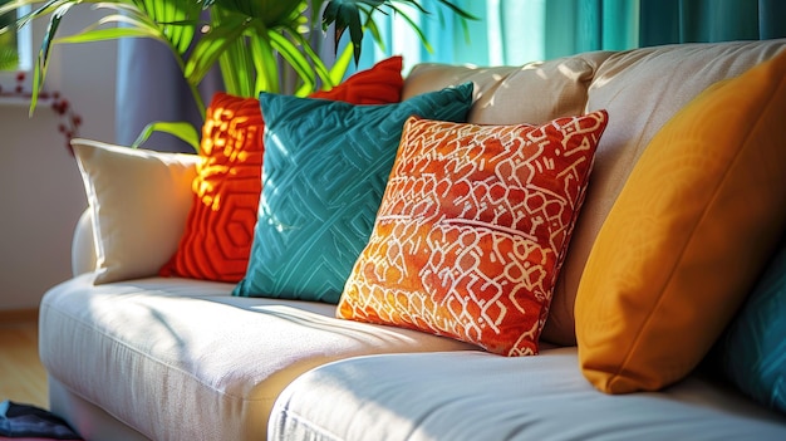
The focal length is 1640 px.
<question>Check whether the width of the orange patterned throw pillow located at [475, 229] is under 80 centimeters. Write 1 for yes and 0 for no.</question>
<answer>1</answer>
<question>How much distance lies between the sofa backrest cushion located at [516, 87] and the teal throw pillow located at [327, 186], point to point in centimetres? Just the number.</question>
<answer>46</answer>
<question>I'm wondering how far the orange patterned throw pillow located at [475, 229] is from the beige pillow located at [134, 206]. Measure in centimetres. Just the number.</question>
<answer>114</answer>
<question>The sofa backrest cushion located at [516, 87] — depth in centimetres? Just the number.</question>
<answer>352</answer>
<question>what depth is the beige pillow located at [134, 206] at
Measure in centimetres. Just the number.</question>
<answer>394</answer>
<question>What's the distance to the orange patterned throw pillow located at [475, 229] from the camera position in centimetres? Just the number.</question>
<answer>312</answer>
